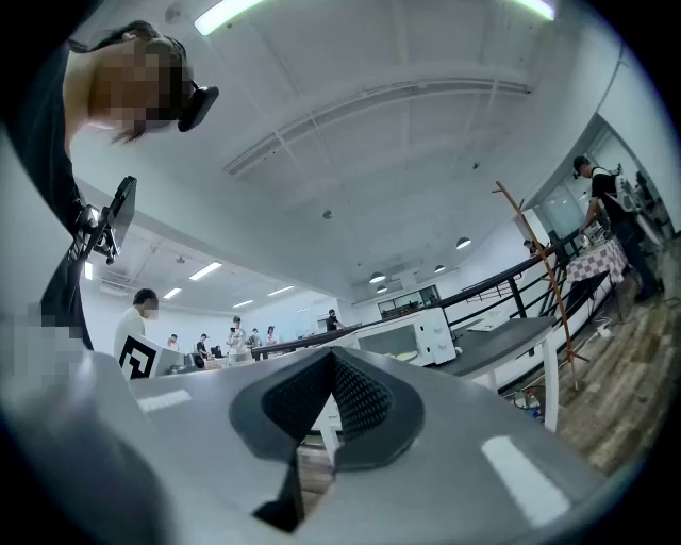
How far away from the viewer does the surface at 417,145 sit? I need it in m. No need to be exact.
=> Approximately 2.4 meters
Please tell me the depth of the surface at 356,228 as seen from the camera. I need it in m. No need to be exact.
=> Approximately 4.1 meters
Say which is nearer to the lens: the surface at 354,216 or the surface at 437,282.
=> The surface at 354,216
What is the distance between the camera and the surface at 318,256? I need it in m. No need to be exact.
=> Approximately 4.3 meters
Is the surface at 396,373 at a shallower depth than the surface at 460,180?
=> Yes
